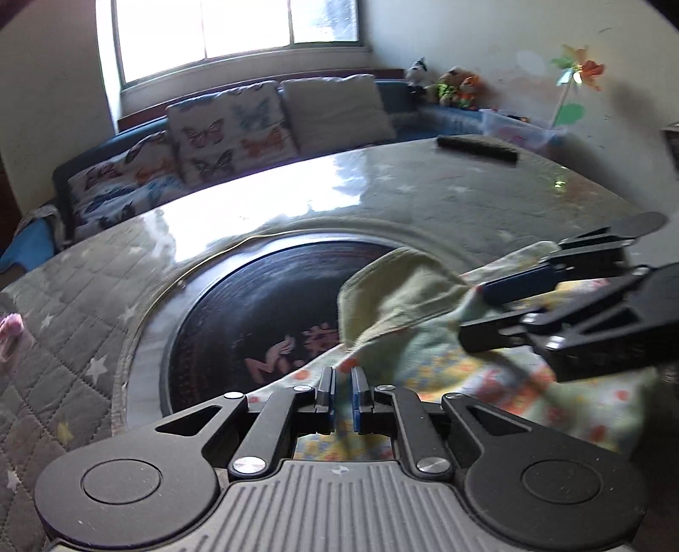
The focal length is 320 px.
Pick the nearer of point (385,294) and point (453,318).
Going with point (453,318).

Could you check which is nearer to the camera, point (336,232) or point (373,152)?
Point (336,232) is closer to the camera.

Range to point (296,371)? Give it in centimeters. Roughly is fine.
Approximately 18cm.

Point (582,342) is how far from the camera? Give it in centimeters. Roughly is fine.
That's 10cm.

Tell me how far into the scene point (392,292) sits, measured from the camera. Give it in centimeters. Roughly is fine.
The camera is 21cm from point (392,292).

